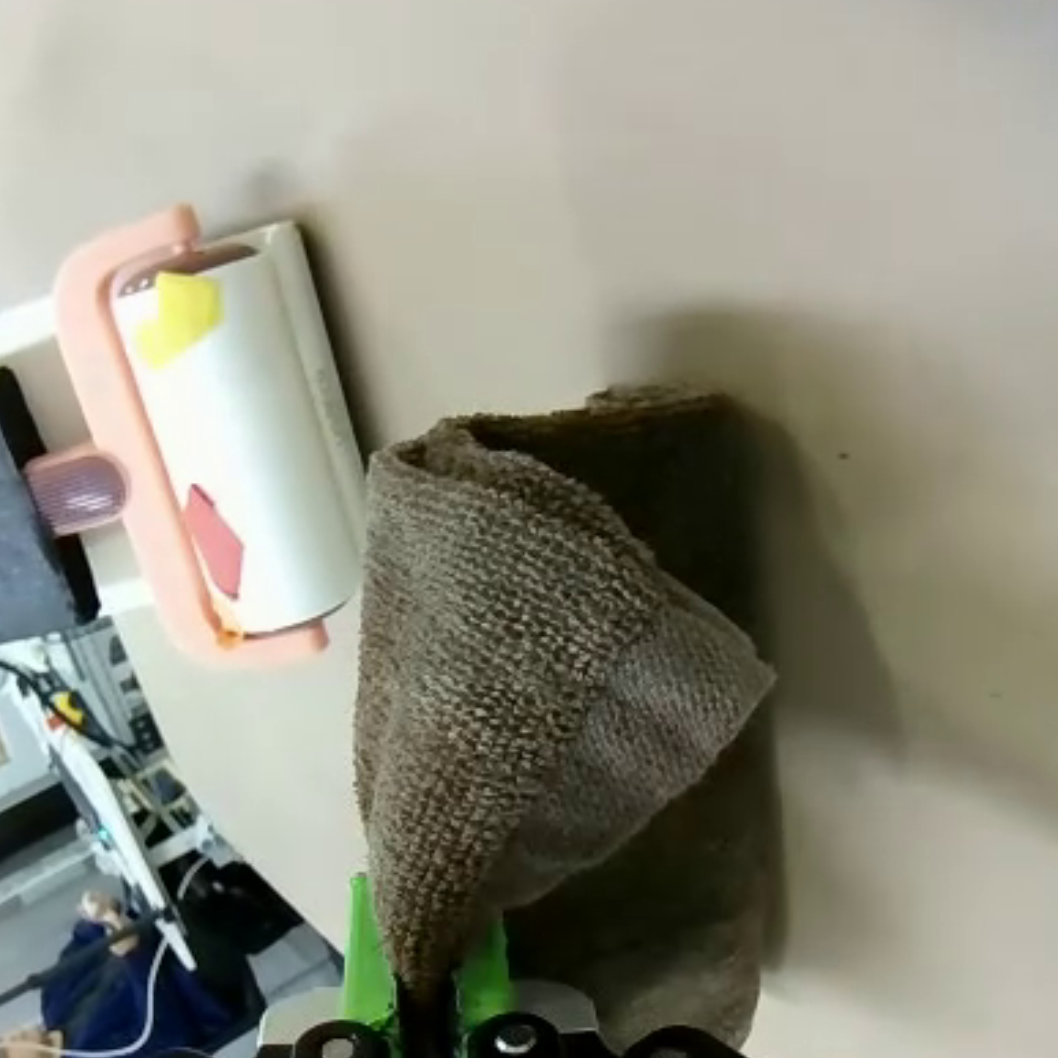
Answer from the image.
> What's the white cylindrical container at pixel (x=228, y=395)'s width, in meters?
0.044 m
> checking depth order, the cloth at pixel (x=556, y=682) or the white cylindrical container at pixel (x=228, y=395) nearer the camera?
the cloth
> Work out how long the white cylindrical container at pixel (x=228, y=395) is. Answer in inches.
4.1 in
